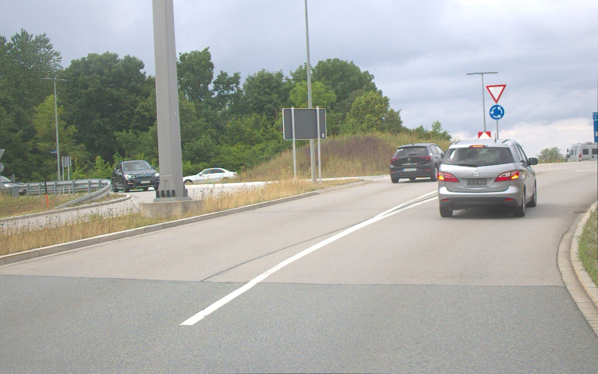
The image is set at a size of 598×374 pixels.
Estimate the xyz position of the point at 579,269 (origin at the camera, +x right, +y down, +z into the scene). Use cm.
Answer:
(363, 110, 1370)

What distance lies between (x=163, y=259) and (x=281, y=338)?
21.1ft

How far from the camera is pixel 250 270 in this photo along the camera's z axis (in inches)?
555

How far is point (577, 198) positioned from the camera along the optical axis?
27.5 meters

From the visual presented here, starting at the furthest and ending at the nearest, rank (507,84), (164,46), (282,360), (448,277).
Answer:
(507,84) > (164,46) > (448,277) > (282,360)

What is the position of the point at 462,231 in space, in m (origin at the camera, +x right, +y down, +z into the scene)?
(3.02, 0.86, 19.44)

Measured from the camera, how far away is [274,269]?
46.3 feet

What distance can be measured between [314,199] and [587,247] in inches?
607

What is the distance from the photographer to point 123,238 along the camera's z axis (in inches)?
720

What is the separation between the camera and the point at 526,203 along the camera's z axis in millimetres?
20958

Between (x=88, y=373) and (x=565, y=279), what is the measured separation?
7.04 metres

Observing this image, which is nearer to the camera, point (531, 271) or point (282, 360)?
point (282, 360)

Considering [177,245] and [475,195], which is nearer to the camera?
[177,245]

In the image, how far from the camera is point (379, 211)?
25.2 m

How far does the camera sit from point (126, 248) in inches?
666

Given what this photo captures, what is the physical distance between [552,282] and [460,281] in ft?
3.50

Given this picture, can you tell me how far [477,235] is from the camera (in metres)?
18.7

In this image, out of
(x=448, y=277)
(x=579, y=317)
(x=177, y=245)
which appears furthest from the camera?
(x=177, y=245)

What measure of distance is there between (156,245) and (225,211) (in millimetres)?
6839

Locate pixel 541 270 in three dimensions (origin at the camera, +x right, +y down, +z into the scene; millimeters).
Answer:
(3118, 1114, 13627)

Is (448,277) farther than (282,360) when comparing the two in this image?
Yes

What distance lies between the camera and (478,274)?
1337 cm

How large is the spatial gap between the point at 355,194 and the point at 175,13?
10425 millimetres
